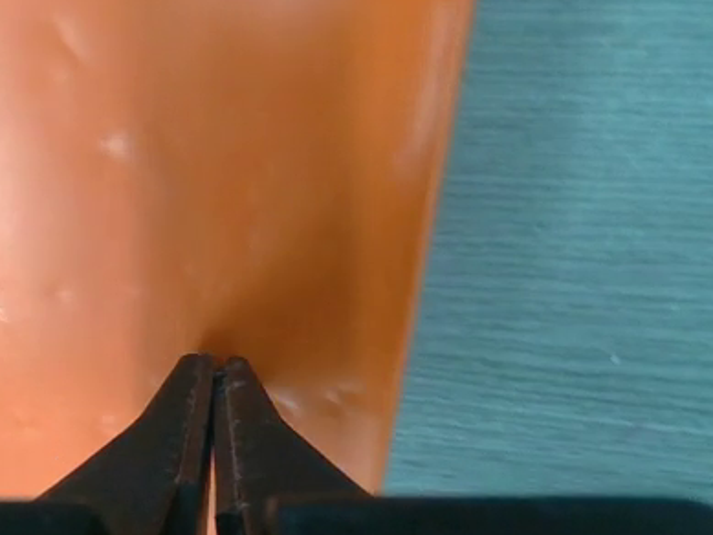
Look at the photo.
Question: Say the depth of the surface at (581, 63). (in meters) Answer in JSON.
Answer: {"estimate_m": 0.186}

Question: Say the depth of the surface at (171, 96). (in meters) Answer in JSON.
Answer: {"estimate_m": 0.159}

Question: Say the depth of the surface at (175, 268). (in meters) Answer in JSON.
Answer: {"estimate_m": 0.169}

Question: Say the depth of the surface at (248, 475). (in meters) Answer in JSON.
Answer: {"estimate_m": 0.087}

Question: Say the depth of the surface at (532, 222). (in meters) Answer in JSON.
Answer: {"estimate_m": 0.200}

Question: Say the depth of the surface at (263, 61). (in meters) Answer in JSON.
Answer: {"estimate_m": 0.157}

